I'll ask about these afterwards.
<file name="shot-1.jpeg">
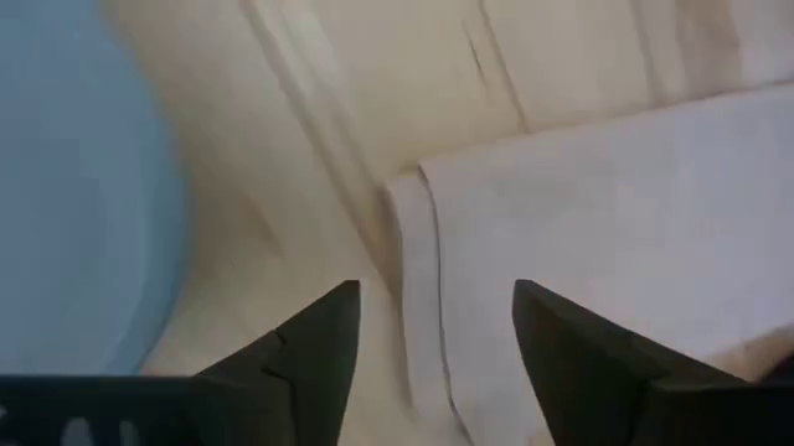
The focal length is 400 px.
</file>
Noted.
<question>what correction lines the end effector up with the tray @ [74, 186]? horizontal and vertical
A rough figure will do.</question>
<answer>Left by 4in; up by 1in</answer>
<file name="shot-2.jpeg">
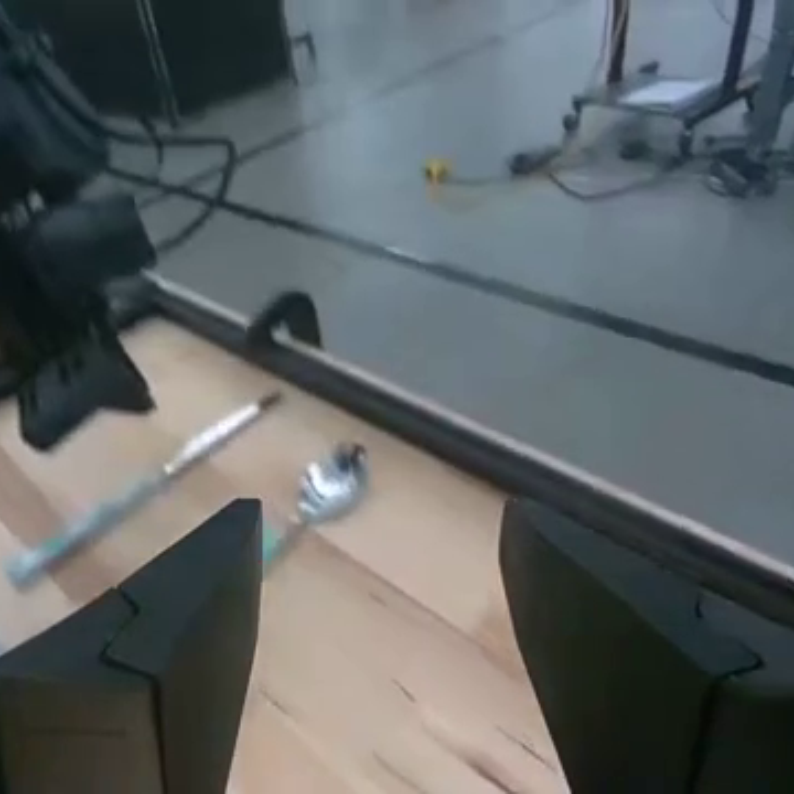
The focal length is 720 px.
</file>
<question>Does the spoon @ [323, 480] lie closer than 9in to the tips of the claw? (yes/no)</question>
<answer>No</answer>
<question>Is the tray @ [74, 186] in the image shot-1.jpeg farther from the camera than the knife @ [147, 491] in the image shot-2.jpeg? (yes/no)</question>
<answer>No</answer>
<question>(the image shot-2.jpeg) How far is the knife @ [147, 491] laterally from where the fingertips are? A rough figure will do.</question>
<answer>Left by 5in</answer>
